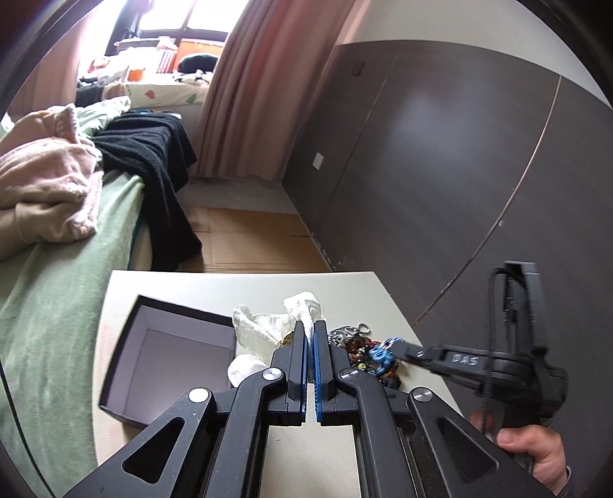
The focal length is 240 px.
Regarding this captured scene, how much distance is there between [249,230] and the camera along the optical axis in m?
1.167

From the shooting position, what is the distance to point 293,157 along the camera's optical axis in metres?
1.555

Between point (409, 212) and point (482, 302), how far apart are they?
389 millimetres

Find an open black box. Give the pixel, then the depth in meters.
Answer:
(169, 353), 0.200 meters

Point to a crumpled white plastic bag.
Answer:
(268, 326)

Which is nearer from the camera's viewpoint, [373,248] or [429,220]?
[429,220]

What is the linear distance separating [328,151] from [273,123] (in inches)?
17.85

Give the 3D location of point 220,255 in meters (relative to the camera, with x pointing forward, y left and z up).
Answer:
(0.965, 0.380, 0.046)

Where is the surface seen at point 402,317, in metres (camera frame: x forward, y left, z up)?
(0.366, -0.156, -0.085)

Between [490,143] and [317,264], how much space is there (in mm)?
908

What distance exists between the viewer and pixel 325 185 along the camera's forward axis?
120.0 centimetres

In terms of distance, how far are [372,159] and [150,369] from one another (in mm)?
1001

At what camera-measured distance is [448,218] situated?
0.611 meters

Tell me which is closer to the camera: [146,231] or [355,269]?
[146,231]

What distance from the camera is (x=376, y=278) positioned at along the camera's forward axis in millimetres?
423

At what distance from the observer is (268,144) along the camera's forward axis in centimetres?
140.3

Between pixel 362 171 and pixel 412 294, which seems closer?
pixel 412 294

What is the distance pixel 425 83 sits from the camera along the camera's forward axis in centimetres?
60.4

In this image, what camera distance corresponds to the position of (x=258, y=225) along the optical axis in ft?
4.041

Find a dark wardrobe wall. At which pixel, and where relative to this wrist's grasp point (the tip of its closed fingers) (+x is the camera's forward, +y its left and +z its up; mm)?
(441,153), offset (481, -429, 398)
